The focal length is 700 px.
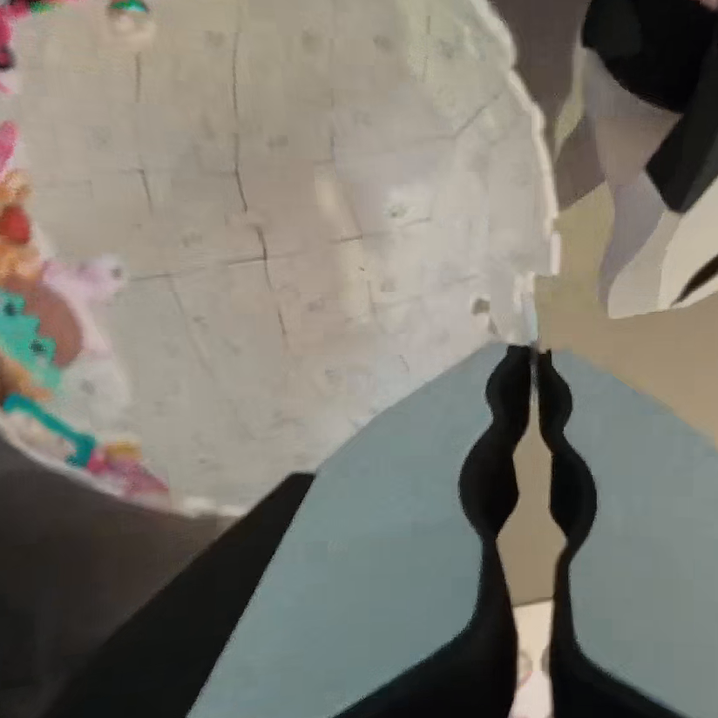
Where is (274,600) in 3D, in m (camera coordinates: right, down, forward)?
(-0.008, 0.026, 0.079)

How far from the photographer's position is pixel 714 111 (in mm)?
118

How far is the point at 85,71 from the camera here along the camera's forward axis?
0.105 m

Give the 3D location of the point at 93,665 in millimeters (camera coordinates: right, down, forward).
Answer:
(-25, 31, 76)

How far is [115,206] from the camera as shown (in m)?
0.105

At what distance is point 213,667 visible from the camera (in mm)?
72

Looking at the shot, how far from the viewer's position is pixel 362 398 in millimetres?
129

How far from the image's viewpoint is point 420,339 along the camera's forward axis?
12.6 cm

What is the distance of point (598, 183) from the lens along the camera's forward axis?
0.229 m

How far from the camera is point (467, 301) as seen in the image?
128 millimetres

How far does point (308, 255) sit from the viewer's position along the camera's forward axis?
0.371 feet
